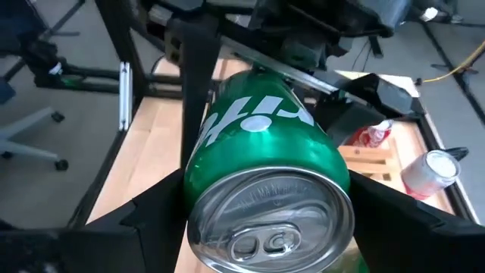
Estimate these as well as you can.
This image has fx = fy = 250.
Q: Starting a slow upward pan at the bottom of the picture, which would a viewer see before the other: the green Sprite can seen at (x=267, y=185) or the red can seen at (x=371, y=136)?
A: the green Sprite can
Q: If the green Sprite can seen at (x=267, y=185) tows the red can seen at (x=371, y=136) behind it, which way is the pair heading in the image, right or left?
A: left
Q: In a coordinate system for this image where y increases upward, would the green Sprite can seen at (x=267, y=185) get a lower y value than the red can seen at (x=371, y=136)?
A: yes
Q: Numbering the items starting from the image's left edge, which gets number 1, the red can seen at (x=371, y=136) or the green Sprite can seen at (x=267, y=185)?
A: the green Sprite can
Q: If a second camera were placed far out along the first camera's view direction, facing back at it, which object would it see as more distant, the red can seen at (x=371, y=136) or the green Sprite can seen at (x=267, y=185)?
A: the green Sprite can
